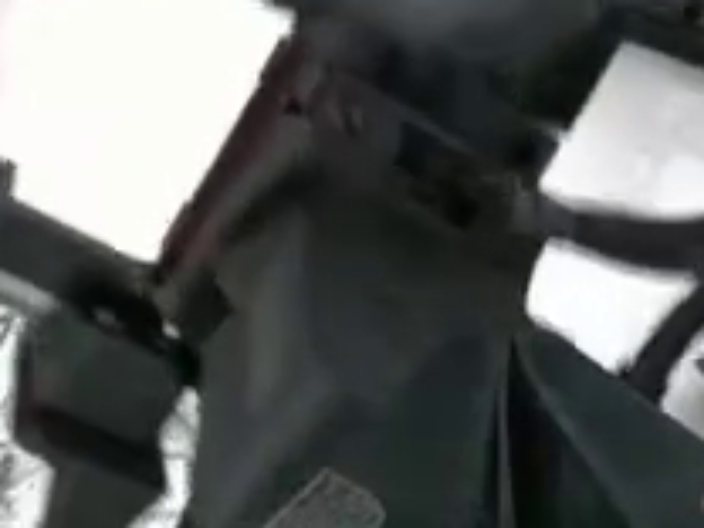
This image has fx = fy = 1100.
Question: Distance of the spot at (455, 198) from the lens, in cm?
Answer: Roughly 20cm from the viewpoint.

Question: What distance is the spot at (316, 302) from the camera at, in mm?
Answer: The spot at (316, 302) sits about 192mm away.

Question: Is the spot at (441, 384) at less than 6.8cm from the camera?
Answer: no

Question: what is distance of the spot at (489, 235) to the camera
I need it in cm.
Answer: Somewhere near 20cm.

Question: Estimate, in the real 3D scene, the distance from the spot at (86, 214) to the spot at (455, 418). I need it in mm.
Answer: Looks like 421mm.

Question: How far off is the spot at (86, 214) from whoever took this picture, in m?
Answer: 0.49m, roughly.

